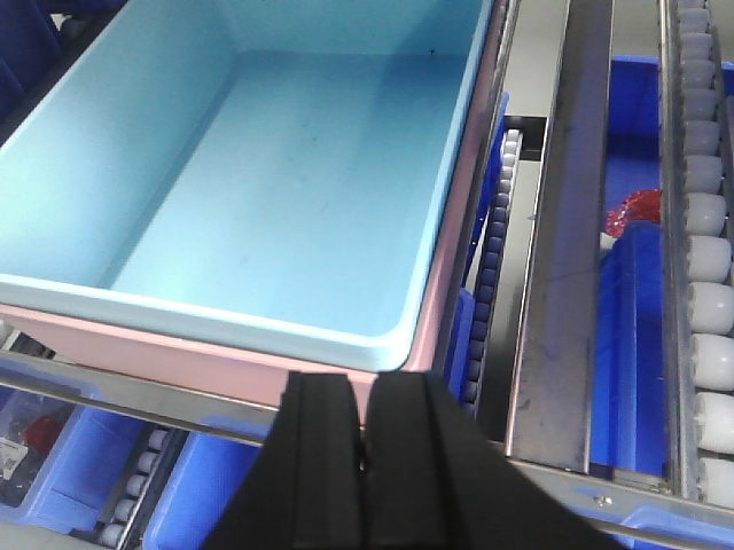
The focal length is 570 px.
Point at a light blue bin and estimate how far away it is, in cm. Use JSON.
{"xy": [231, 178], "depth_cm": 44.4}
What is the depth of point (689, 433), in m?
0.32
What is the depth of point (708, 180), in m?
0.43
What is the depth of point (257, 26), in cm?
49.7
